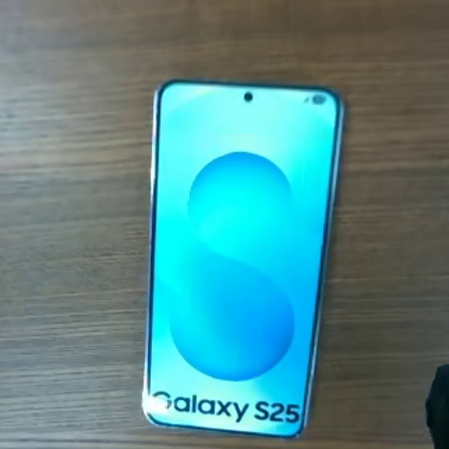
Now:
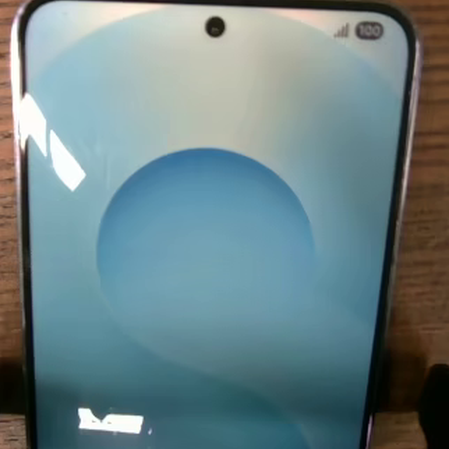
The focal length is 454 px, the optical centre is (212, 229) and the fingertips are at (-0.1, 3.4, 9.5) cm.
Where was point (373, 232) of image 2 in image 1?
[320, 192]
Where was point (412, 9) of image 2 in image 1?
[341, 87]
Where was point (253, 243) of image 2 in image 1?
[263, 196]
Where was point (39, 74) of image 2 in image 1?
[167, 116]
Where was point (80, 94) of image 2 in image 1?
[185, 125]
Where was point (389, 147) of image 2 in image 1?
[328, 152]
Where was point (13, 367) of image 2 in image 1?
[140, 258]
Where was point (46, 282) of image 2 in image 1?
[163, 216]
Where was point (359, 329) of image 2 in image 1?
[314, 240]
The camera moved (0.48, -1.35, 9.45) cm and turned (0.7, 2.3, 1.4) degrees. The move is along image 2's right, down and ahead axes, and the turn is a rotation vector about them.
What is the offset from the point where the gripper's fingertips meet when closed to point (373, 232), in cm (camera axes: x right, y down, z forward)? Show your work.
Same point in image 1: (320, 192)
Lens distortion: small
Corrected for the turn = (320, 192) rotated by (-0.7, -2.3, -1.4) degrees = (300, 195)
Parallax in x = 300 − 373 = -73 px
Pixels from centre = 300 − 212 = 88 px
Depth = (focal length × move right − pixels from centre × move ahead) ÷ parallax = (454 × 0.48 − 88 × 9.45) ÷ (-73) = (217.92 − 831.6) ÷ (-73) = -613.68 ÷ (-73) = 8.4 cm
Right of the camera = (x − centre x) × depth ÷ focal length = (373 − 212) × 8.4 ÷ 454 = 3.0 cm
Down from the camera = (y − centre y) × depth ÷ focal length = (232 − 229) × 8.4 ÷ 454 = 0.1 cm
Offset = (right, down, depth) − fingertips = (3.0, 0.1, 8.4) − (-0.1, 3.4, 9.5) = (3.1, -3.3, -1.1) cm
Between the fingers? no
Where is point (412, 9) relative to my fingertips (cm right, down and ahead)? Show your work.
Same point in image 1: (341, 87)
Lens distortion: small
Corrected for the turn = (341, 87) rotated by (-0.7, -2.3, -1.4) degrees = (318, 92)
Parallax in x = 318 − 412 = -94 px
Pixels from centre = 318 − 212 = 106 px
Depth = (focal length × move right − pixels from centre × move ahead) ÷ parallax = (454 × 0.48 − 106 × 9.45) ÷ (-94) = (217.92 − 1001.7) ÷ (-94) = -783.78 ÷ (-94) = 8.3 cm
Right of the camera = (x − centre x) × depth ÷ focal length = (412 − 212) × 8.3 ÷ 454 = 3.7 cm
Down from the camera = (y − centre y) × depth ÷ focal length = (9 − 229) × 8.3 ÷ 454 = -4.0 cm
Offset = (right, down, depth) − fingertips = (3.7, -4.0, 8.3) − (-0.1, 3.4, 9.5) = (3.8, -7.4, -1.2) cm
Between the fingers? no
